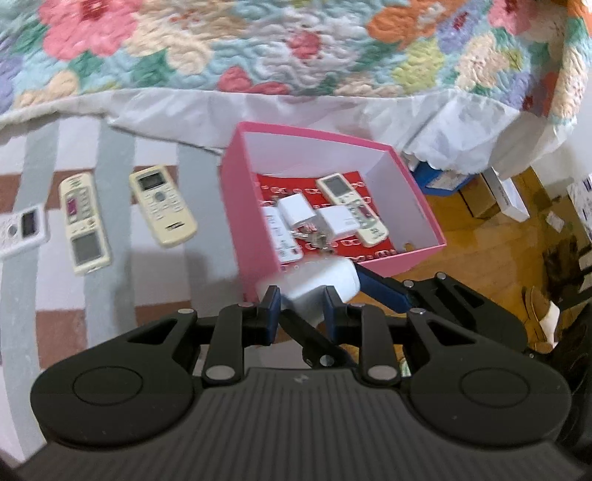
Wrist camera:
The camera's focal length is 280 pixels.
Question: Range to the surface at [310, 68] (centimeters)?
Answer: It's roughly 32.7 centimeters from the lens.

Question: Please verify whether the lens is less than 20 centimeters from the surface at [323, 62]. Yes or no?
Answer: No

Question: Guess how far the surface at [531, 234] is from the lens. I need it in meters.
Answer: Its depth is about 1.022 meters.

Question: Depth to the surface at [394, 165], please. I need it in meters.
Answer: Looks like 0.462 meters.

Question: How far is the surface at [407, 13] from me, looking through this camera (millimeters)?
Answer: It's roughly 243 millimeters from the lens.

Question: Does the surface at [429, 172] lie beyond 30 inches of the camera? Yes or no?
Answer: No

